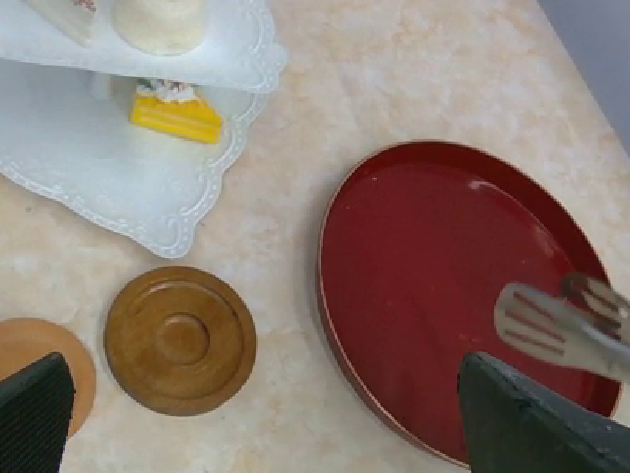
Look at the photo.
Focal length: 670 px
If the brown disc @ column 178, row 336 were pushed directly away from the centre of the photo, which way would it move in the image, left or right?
Left.
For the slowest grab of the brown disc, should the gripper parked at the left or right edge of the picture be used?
Right.
